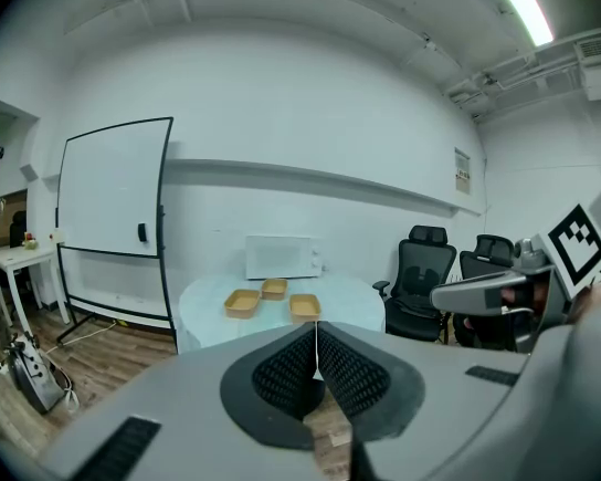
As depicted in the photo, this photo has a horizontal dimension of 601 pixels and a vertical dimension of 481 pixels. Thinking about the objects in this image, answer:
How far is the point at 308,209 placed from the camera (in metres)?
1.344

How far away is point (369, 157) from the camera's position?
123.7 cm

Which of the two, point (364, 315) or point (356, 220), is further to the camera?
point (356, 220)

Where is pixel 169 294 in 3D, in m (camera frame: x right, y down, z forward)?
(-1.130, 0.461, 1.210)

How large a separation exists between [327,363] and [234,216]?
1.297m

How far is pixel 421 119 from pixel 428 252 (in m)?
1.436

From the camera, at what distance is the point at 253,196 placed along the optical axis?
125.4cm

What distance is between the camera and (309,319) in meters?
0.549

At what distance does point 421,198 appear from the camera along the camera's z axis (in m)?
1.559

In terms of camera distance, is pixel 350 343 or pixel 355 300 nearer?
pixel 350 343

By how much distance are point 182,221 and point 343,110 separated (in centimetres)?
157.4

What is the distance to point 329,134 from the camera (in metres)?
1.152

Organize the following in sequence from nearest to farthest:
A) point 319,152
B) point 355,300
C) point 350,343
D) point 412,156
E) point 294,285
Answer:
point 350,343
point 355,300
point 294,285
point 319,152
point 412,156

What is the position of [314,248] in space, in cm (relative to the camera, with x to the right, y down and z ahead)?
(8.3, 4.7, 99.4)

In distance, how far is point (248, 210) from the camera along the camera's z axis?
1.259 meters

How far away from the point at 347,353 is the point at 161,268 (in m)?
1.240

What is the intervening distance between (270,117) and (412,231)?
1544mm

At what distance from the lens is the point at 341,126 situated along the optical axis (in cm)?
116.2

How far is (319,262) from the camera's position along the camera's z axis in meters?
1.018

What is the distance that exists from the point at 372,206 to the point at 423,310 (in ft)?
3.287

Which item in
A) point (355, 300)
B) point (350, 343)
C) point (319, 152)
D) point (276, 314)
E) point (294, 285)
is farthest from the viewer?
point (319, 152)

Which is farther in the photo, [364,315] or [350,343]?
[364,315]

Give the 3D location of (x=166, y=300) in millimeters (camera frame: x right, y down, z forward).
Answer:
(-894, 392, 918)
